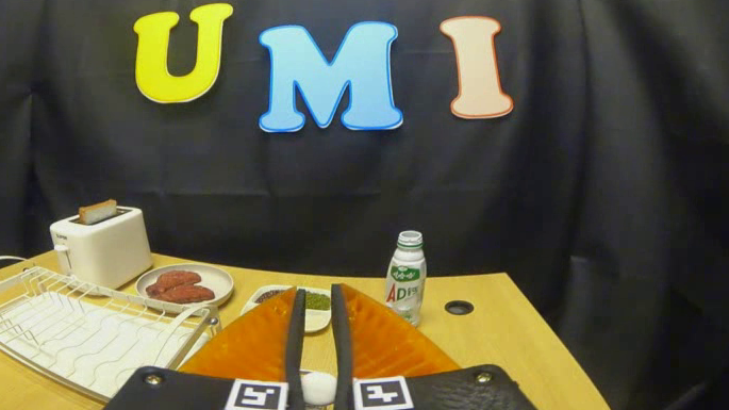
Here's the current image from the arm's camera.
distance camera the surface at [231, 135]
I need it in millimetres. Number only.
788
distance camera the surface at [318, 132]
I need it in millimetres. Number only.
794
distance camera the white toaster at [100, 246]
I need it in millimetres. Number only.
518
